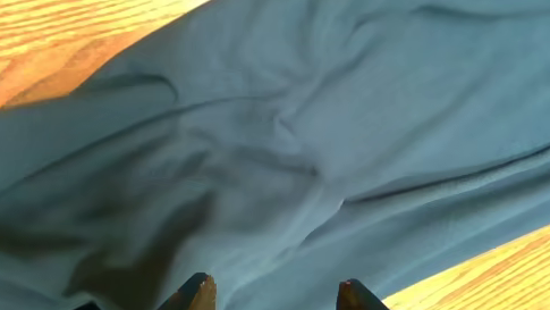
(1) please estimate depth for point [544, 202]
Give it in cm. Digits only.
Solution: 33.8
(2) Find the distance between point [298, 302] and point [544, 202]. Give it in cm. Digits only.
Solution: 24.9
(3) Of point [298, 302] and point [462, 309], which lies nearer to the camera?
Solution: point [298, 302]
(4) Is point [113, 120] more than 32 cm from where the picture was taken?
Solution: nope
